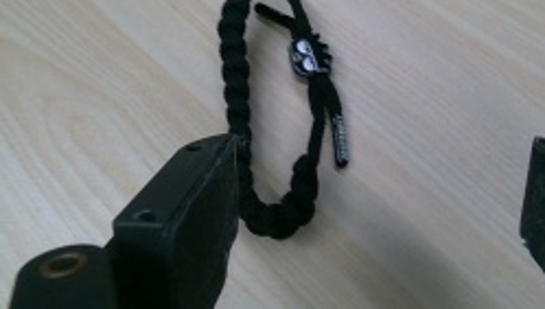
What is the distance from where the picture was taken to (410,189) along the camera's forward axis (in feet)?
0.488

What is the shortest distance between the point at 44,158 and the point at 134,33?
5.4 cm

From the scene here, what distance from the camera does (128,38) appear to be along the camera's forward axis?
0.604 ft

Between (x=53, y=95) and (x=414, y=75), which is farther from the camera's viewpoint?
(x=53, y=95)

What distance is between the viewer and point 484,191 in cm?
14.4

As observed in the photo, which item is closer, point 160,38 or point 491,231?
point 491,231

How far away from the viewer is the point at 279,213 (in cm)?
14.1

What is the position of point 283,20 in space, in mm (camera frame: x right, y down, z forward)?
(4, -48, 169)

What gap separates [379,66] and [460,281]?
0.075 metres

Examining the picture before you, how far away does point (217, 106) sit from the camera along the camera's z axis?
169 mm

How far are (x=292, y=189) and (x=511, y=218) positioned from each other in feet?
0.225

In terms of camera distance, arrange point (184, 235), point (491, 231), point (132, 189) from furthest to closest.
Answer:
point (132, 189) > point (491, 231) > point (184, 235)

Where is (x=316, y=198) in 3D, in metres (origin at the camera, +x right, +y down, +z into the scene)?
(0.014, 0.014, 0.154)

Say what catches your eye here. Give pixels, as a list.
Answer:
- bracelet (248, 104)

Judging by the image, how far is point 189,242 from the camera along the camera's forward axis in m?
0.075

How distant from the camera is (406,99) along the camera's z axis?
0.157 meters

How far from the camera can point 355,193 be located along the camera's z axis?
152 mm

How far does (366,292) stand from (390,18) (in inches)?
3.75
